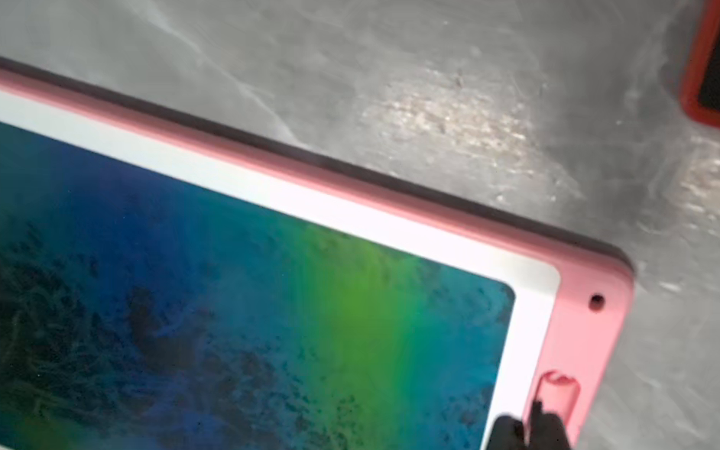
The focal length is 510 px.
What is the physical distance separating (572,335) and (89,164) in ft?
0.419

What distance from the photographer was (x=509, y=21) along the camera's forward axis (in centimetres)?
8.6

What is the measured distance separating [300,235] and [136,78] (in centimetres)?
5.0

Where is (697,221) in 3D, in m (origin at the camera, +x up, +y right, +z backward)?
(0.000, 0.067, -0.091)

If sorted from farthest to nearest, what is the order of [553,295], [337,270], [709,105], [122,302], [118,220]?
[122,302] > [118,220] > [337,270] > [553,295] > [709,105]

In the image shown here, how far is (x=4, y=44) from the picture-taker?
0.475 feet

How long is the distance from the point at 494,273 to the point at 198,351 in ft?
0.339

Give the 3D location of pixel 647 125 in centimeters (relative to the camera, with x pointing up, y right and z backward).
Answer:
(1.7, 5.3, -8.5)

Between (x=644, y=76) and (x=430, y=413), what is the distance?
108 mm

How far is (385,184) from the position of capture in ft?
0.393

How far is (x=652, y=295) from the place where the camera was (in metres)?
0.105

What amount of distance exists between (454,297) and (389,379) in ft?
0.125

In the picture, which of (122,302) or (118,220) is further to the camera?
(122,302)

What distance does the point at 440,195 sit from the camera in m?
0.115

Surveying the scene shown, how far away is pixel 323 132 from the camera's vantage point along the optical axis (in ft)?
0.389

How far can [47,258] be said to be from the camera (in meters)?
0.184

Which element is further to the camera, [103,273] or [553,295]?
[103,273]

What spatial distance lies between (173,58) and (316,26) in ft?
0.122

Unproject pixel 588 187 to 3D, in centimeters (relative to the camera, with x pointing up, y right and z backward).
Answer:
(0.7, 4.6, -9.8)

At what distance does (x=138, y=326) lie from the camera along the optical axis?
18.6cm

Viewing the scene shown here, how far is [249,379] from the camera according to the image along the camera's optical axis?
0.179 m

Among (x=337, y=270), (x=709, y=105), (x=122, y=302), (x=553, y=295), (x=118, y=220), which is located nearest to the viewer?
(x=709, y=105)

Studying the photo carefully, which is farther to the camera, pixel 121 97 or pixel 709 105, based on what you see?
pixel 121 97
